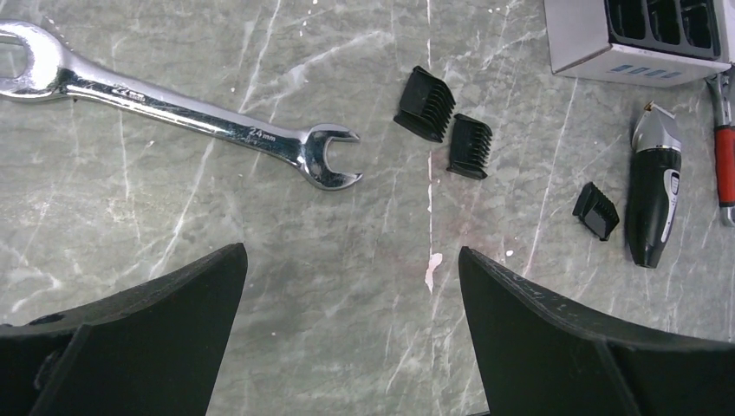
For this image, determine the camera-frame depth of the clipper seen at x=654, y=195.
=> 379 mm.
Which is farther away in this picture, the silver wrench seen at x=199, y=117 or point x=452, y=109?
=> Point x=452, y=109.
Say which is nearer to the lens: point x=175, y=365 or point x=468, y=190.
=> Point x=175, y=365.
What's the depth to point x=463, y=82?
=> 330 mm.
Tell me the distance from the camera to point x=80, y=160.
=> 212 mm.
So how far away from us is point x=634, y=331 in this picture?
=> 71 mm.
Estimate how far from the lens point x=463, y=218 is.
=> 319 mm.
